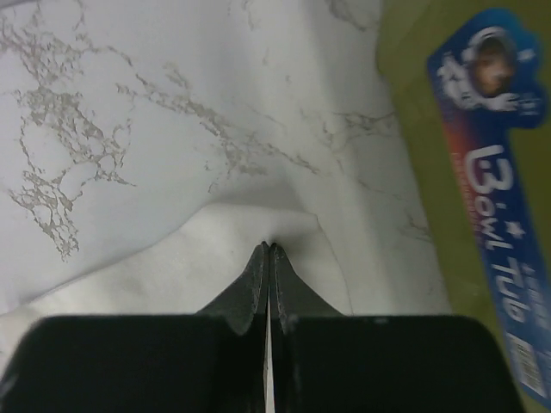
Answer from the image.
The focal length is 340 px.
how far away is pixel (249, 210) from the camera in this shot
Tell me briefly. Looks like 7.2 inches.
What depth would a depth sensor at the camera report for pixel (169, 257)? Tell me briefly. Pixel (169, 257) sits about 7.2 inches away.
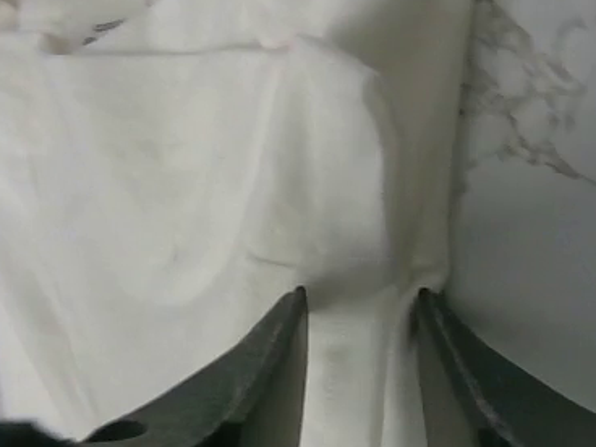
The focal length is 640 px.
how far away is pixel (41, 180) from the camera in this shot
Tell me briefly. Looks like 9.4 inches.
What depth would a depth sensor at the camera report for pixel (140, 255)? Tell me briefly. Pixel (140, 255) sits about 8.2 inches away.
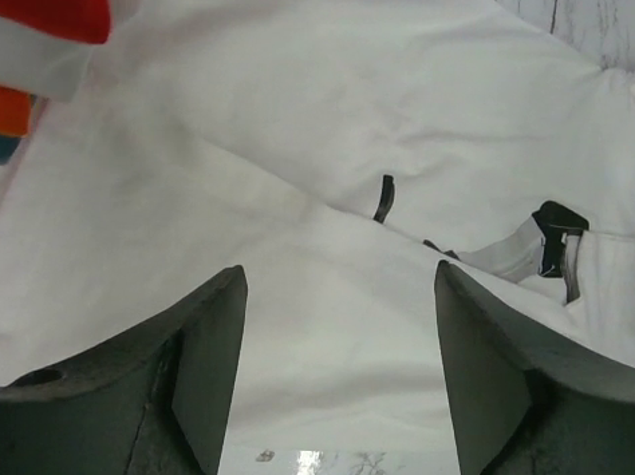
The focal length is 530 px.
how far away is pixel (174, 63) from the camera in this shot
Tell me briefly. Looks like 10.0 inches.
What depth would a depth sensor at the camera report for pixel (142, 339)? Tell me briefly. Pixel (142, 339) sits about 3.7 inches away.
